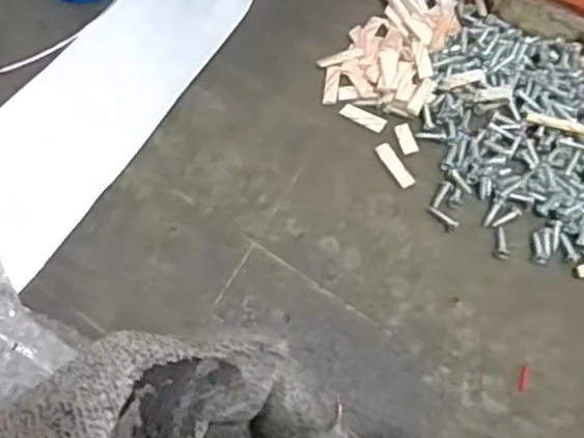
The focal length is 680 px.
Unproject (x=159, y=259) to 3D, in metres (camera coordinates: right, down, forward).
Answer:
(-0.056, 0.017, 0.286)

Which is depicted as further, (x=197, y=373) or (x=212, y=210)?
(x=212, y=210)

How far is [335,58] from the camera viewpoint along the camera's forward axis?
326 mm

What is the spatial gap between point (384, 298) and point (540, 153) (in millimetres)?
102

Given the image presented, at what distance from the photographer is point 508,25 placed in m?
0.343

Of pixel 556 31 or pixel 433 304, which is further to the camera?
pixel 556 31

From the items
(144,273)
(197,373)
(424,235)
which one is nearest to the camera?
(197,373)

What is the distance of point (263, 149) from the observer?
0.310 meters

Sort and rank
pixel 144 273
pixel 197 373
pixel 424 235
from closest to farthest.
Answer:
pixel 197 373, pixel 144 273, pixel 424 235

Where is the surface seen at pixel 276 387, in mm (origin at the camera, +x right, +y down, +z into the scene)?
(-5, 44, 190)

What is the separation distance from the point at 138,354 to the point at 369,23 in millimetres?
220

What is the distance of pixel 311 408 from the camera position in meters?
0.192

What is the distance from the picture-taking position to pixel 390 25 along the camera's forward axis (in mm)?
336

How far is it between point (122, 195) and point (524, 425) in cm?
18.4

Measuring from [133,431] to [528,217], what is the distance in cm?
21.4

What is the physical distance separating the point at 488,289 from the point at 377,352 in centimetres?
5.6

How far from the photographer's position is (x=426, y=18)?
33.2 cm

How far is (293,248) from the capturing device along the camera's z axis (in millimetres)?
300

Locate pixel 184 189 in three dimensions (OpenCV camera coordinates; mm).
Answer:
(-48, -13, 296)

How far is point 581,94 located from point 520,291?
98 mm

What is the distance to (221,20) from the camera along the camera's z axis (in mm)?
310

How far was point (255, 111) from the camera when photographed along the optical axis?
1.033 ft
